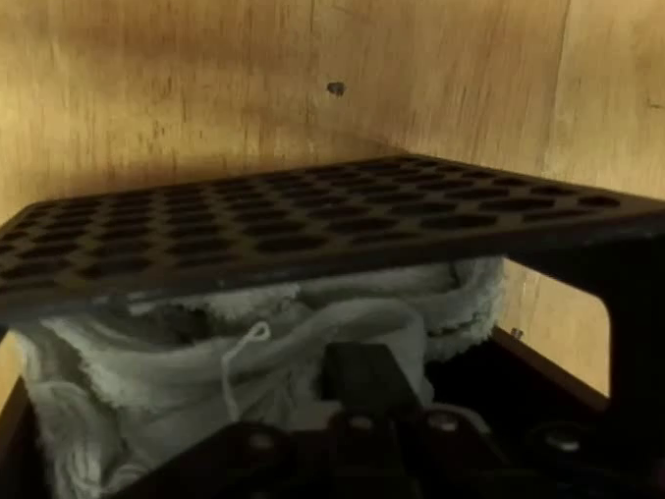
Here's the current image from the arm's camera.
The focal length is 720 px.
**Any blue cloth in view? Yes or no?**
No

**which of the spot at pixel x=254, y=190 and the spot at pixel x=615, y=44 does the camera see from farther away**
spot at pixel x=615, y=44

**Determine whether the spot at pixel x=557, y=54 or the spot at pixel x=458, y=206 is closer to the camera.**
spot at pixel x=458, y=206

